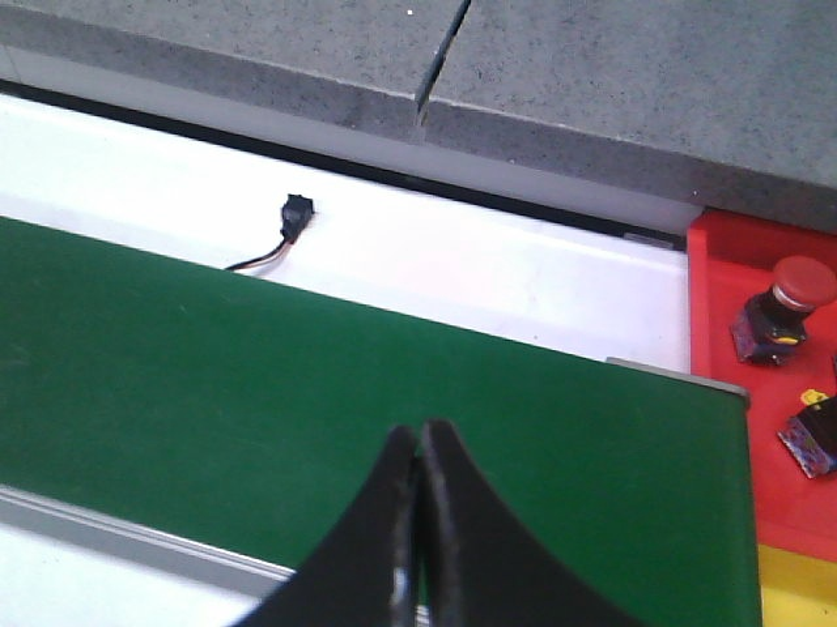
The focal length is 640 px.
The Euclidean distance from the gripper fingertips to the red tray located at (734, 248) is 0.449 metres.
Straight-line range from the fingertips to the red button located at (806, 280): 0.365 metres.
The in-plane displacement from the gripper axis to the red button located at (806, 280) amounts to 0.232 metres to the right and 0.056 metres down.
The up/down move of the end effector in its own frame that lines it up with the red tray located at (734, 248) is 0.066 metres down.
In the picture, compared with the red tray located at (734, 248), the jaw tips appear lower.
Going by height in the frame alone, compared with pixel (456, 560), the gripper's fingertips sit higher.
